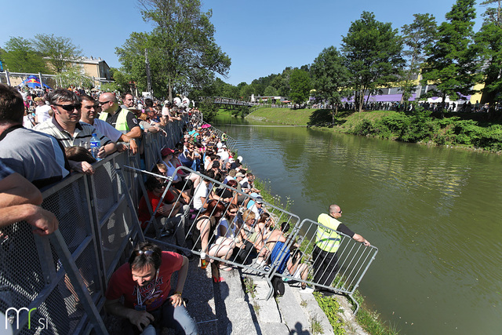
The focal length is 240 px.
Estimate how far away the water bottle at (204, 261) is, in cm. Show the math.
Edges: (204, 252), (204, 269)
True size ≈ 26.4 cm
Size in the image = 269 - 252 = 17 px
Distance from the camera = focal length · true size / size in the image = 240 · 26.4 / 17 = 372.7 cm
